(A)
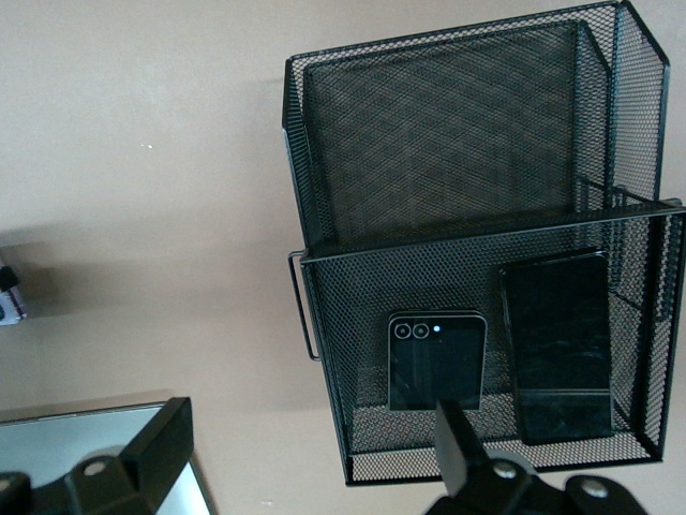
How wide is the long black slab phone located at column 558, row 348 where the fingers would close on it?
2.7 inches
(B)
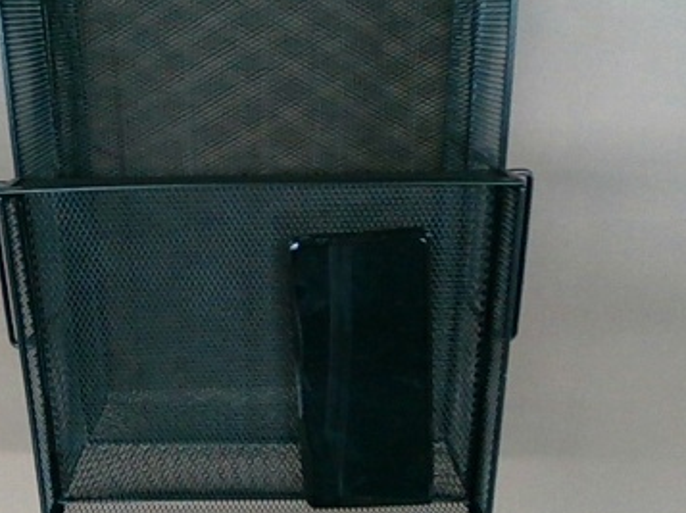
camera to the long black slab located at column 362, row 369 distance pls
15.3 inches
